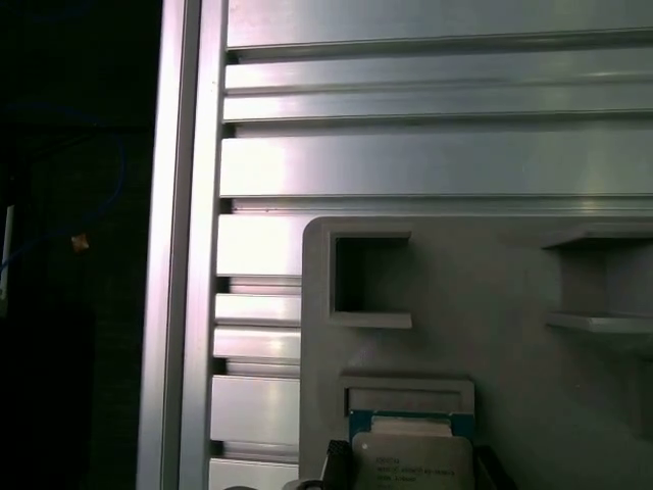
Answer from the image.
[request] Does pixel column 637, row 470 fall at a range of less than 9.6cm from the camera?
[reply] no
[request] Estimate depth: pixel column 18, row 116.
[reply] Roughly 115.5cm from the viewpoint.
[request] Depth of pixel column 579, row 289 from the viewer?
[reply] The depth is 18.1cm.
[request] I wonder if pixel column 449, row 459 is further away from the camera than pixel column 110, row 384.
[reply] no
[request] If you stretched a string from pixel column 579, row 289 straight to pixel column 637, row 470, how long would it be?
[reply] About 8.4cm, straight-line.
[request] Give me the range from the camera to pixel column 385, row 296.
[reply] It's 18.4cm away.
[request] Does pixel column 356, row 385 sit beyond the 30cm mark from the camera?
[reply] no
